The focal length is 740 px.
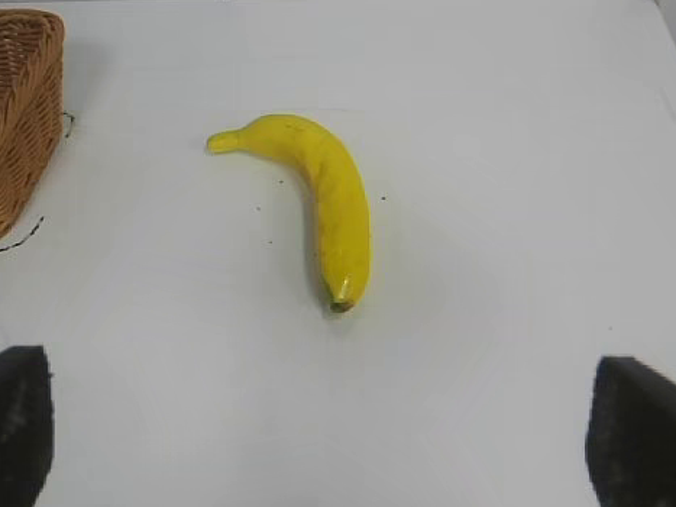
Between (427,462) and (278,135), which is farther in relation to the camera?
(278,135)

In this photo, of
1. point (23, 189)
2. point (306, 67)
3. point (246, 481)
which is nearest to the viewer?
point (246, 481)

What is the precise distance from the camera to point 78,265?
0.469 meters

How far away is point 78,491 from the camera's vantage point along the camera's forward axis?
0.369 m

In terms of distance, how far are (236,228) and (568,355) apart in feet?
0.714

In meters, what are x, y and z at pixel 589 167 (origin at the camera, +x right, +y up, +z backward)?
(0.174, 0.060, -0.515)

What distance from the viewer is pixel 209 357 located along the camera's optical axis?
0.419 meters

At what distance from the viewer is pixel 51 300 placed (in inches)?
17.76

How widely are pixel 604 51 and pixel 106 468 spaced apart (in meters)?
0.492

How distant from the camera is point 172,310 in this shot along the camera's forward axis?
442 mm

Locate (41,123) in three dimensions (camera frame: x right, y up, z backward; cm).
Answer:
(-20.5, 9.0, -50.8)

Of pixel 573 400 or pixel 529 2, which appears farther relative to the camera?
pixel 529 2

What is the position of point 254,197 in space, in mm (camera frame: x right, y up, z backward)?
(-58, 38, -506)

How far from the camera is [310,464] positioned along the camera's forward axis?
37.5 cm

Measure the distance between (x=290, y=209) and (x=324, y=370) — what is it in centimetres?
12.9

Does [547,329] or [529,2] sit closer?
[547,329]

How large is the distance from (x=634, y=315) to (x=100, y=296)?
0.313 m

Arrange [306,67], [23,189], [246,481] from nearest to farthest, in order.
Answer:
1. [246,481]
2. [23,189]
3. [306,67]

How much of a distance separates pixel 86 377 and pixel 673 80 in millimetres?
479

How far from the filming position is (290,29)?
0.653 m

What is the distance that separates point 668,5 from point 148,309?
517 millimetres

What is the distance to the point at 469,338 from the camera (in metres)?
0.423

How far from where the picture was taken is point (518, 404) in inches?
15.52
